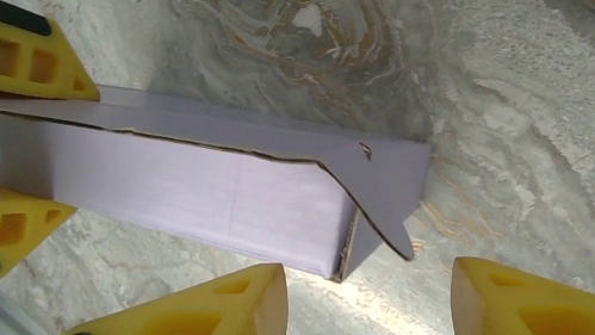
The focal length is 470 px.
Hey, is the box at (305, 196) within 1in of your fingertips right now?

no

